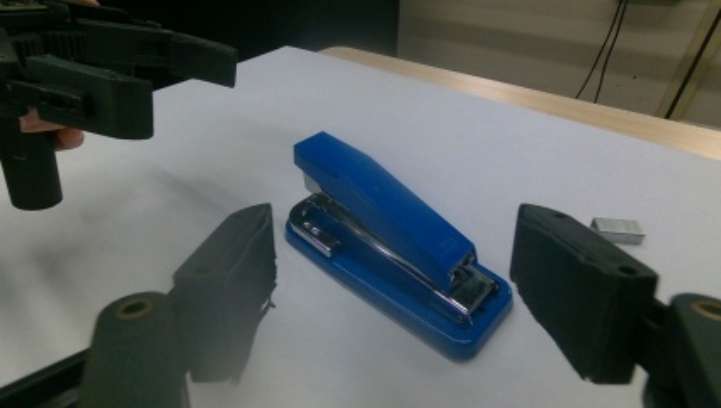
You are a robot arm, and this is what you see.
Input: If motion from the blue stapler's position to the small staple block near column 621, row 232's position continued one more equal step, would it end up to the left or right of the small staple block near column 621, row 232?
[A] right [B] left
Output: A
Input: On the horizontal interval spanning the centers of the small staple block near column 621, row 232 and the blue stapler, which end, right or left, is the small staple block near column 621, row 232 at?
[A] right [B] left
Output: A
